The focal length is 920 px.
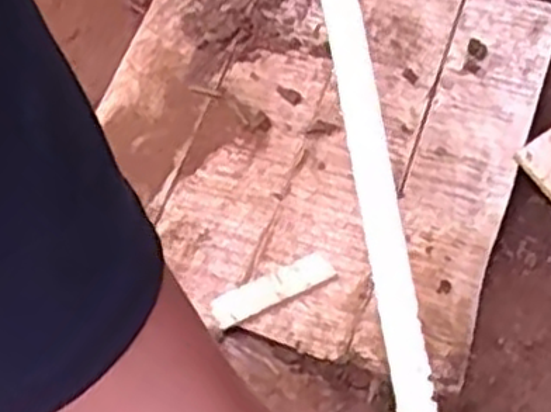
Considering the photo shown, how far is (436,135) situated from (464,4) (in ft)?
0.490

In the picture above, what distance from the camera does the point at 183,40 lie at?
2.791 feet

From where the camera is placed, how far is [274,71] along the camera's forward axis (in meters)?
0.828

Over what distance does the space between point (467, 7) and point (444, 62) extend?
0.066 m

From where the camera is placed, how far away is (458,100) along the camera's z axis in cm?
80.5

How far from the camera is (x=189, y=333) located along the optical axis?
31.5 centimetres

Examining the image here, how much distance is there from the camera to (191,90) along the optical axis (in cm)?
82.6

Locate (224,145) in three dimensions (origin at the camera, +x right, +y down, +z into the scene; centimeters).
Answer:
(-4.3, -5.1, 78.9)

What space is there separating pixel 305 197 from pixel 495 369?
0.677ft

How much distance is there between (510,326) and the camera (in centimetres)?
69.6

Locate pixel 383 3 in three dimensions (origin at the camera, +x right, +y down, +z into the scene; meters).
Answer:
(0.101, -0.189, 0.872)

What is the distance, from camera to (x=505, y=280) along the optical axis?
71.7 cm

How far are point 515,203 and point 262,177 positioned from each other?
0.693ft

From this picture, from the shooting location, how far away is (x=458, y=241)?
2.385ft

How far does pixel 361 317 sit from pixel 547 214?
0.183 m

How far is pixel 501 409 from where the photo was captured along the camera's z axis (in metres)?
0.661

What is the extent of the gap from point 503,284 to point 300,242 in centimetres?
16.5

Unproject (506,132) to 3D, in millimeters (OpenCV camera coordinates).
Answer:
(197, -62, 781)
